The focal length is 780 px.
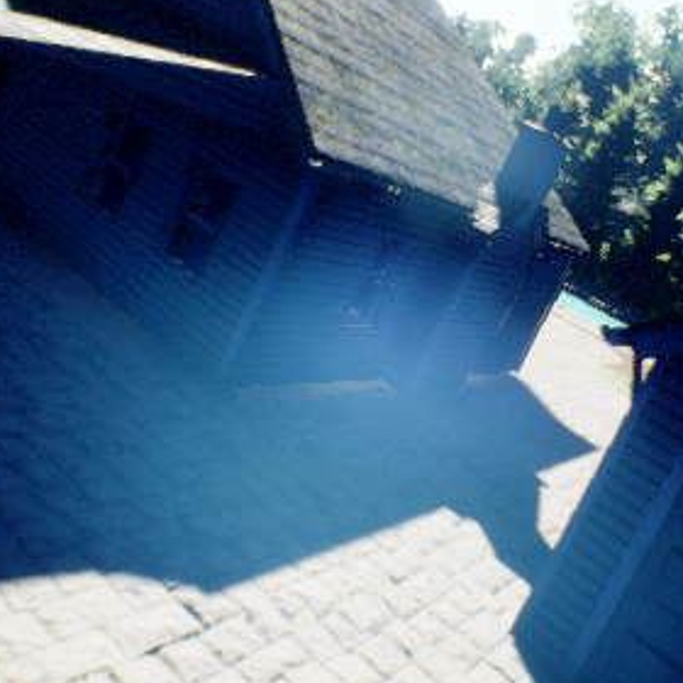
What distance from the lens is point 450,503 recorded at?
10.6 meters

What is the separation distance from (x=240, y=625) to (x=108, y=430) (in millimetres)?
2847

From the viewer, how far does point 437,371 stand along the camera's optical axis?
46.8ft

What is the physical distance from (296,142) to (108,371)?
3.59 meters

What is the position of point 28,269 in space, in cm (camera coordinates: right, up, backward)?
(-442, 111, -1180)

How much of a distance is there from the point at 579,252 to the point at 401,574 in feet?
37.6

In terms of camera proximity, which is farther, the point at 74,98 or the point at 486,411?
the point at 486,411

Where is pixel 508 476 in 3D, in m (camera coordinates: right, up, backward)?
(2.69, -2.08, -12.42)

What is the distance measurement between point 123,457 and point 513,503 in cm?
577

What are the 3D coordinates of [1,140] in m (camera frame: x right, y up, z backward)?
(-5.73, 3.52, -13.82)

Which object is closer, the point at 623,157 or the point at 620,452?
the point at 620,452

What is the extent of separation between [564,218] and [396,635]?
1221 centimetres

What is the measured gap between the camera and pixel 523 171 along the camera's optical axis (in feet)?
43.0

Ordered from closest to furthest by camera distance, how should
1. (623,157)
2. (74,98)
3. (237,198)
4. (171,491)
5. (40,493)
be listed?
(40,493) → (171,491) → (237,198) → (74,98) → (623,157)

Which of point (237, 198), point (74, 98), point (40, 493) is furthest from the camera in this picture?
point (74, 98)

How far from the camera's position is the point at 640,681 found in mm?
7652

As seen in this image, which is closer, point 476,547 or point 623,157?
point 476,547

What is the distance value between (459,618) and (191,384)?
4541 millimetres

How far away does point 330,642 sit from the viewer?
7100mm

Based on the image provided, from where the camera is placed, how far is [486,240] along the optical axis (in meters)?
12.6

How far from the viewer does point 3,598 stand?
611 cm

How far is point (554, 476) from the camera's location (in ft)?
43.8

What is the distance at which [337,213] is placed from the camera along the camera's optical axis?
10670 millimetres
